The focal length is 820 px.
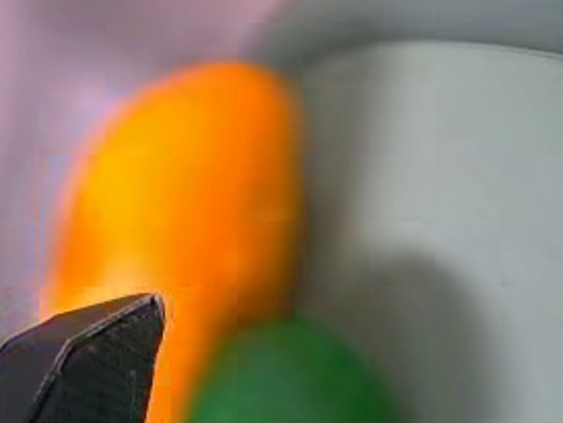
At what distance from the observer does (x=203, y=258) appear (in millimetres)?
201

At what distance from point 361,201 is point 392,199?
0.010 m

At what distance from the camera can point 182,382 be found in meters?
0.208

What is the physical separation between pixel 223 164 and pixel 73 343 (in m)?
0.127

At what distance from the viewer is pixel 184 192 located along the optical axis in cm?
20.1

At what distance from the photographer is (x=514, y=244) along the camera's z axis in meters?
0.188

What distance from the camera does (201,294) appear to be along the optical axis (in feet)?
0.663

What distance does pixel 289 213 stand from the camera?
8.36 inches

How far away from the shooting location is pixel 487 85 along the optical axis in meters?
0.197

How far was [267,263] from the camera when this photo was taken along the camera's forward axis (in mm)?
210

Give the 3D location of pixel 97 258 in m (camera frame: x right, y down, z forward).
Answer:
(-0.045, 0.012, 0.208)

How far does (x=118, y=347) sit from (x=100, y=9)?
0.860ft

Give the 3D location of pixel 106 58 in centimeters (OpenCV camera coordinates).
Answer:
(-6.6, -5.8, 32.2)

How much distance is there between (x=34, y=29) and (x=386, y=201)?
8.36 inches

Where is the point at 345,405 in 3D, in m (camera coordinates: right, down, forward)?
(0.015, 0.044, 0.182)

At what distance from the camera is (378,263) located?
0.709 feet
